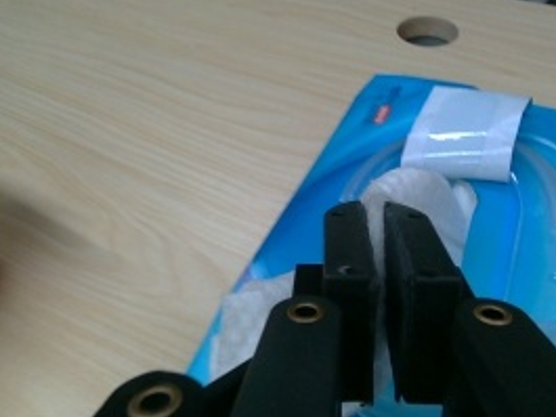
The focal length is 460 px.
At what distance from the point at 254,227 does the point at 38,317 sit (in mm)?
111

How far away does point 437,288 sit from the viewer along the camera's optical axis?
6.9cm

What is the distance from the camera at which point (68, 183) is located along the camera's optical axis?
290 mm

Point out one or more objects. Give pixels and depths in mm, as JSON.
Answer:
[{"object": "white seal strip", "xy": [464, 133], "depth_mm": 154}, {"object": "white wipe", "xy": [412, 200], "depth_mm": 109}]

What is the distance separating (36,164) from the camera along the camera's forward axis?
30.5 centimetres

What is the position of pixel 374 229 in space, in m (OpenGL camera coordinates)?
(0.022, -0.005, -0.100)

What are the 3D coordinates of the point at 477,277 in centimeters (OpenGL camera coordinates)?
(5.9, -2.1, -13.0)

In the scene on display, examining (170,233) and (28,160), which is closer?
(170,233)

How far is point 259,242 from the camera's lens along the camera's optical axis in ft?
0.791

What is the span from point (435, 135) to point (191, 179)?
0.161 meters

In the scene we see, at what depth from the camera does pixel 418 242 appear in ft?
0.269

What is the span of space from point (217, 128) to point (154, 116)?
49 millimetres

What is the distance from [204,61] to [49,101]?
0.116 metres

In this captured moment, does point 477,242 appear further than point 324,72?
No

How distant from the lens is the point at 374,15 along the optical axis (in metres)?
0.384

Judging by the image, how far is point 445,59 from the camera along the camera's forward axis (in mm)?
330

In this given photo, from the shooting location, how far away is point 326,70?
0.337m

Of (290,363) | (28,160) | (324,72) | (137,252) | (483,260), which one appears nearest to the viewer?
(290,363)
